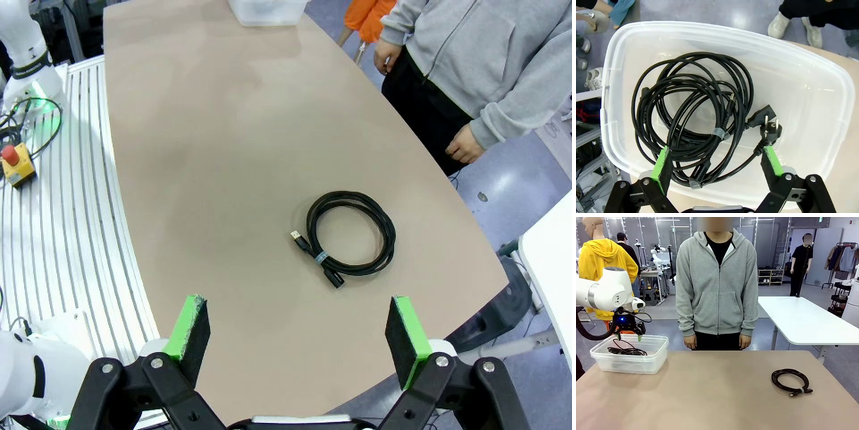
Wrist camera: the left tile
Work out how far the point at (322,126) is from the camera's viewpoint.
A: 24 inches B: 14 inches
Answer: A: 24 inches
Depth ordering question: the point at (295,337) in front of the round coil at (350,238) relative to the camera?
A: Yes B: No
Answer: A: Yes
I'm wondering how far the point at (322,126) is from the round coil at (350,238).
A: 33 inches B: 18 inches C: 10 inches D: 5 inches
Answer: C: 10 inches
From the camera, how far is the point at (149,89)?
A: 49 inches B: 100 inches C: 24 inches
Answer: C: 24 inches
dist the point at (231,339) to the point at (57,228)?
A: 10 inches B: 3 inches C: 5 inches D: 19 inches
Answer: D: 19 inches
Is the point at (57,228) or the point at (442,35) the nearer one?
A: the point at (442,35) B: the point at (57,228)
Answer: B: the point at (57,228)
